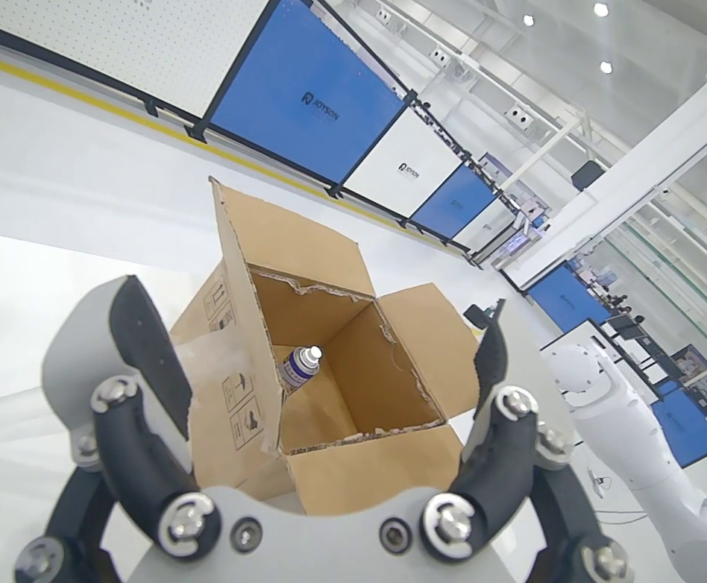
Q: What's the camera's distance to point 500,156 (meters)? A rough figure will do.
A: 6.4
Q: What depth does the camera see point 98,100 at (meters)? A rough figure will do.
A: 1.8
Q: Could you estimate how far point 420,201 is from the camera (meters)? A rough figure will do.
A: 4.1
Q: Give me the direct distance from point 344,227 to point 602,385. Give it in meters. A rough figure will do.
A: 2.6
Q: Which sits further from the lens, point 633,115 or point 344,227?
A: point 633,115
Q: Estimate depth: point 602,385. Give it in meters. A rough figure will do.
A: 0.6
